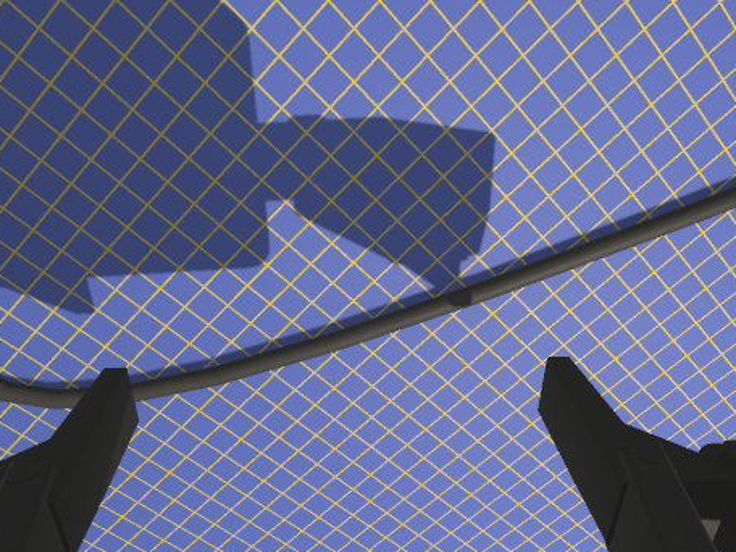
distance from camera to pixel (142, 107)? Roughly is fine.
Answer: It's 13cm away.
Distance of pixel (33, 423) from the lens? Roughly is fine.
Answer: The depth is 16cm.
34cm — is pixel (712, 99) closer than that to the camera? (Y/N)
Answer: Y.
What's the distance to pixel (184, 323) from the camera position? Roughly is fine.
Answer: It's about 15cm away.
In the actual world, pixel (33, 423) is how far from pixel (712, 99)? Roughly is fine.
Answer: 20cm
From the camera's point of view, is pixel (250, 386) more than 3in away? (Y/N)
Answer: Y.
